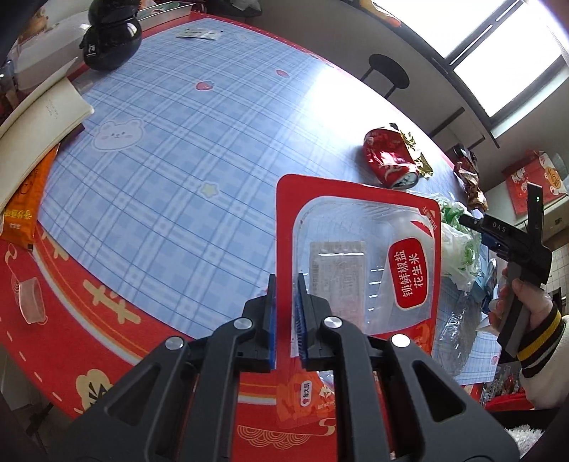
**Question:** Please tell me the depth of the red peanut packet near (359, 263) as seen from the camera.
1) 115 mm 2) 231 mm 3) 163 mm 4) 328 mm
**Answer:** 1) 115 mm

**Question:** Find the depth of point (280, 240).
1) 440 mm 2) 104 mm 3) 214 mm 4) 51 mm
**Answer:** 2) 104 mm

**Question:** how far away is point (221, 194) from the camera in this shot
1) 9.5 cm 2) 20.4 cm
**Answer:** 2) 20.4 cm

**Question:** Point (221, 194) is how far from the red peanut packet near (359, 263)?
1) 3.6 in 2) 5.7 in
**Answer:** 2) 5.7 in

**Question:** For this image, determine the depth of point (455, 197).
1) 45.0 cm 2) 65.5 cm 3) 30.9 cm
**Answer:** 1) 45.0 cm

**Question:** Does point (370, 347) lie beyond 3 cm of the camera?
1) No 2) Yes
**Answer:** 2) Yes

